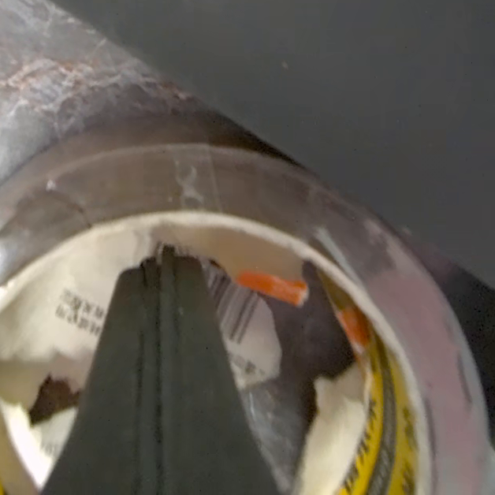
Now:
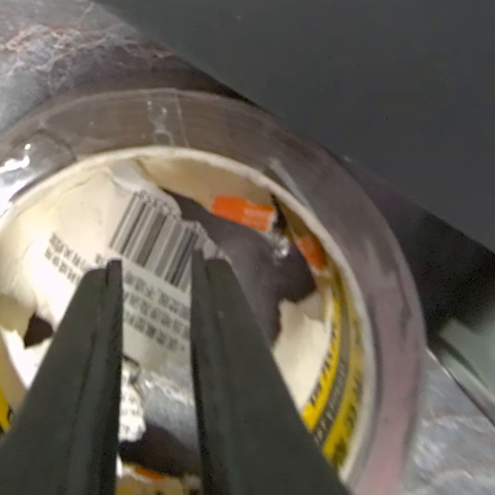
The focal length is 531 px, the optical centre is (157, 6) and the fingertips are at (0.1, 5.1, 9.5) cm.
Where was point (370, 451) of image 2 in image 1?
out of view
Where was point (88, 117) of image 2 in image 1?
[106, 176]
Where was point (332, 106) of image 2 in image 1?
[389, 168]
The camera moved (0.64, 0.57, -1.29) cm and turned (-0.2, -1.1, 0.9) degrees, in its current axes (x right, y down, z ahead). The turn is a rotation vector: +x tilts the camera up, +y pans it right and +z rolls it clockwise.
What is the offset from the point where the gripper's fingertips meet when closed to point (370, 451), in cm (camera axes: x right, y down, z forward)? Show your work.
Same point in image 1: out of view, so can't triangulate
Estimated depth ≈ 9.9 cm
Right of the camera ≈ 4.0 cm
Down from the camera ≈ 7.8 cm
From the fingertips = (right, down, depth) - fingertips = (4.0, 7.8, 9.9) - (0.1, 5.1, 9.5) = (3.9, 2.7, 0.4) cm
Would the fingertips close on that exact spot? no
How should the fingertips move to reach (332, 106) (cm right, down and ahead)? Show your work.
Same point in image 1: (389, 168)
Lens distortion: small
With the camera's turn undone = (389, 168) rotated by (0.2, 1.1, -0.9) degrees = (404, 164)
Shift in x = 404 - 332 = 72 px
Pixels from centre = 404 - 157 = 247 px
Depth = (focal length * move right - pixels from centre * move ahead) / shift = (531 * 0.64 - 247 * (-1.29)) / 72 = (339.84 - (-318.63)) / 72 = 658.47 / 72 = 9.1 cm
Right of the camera = (x - centre x) * depth / focal length = (332 - 157) * 9.1 / 531 = 3.0 cm
Down from the camera = (y - centre y) * depth / focal length = (106 - 6) * 9.1 / 531 = 1.7 cm
From the fingertips = (right, down, depth) - fingertips = (3.0, 1.7, 9.1) - (0.1, 5.1, 9.5) = (2.9, -3.4, -0.4) cm
Would the fingertips close on that exact spot? no
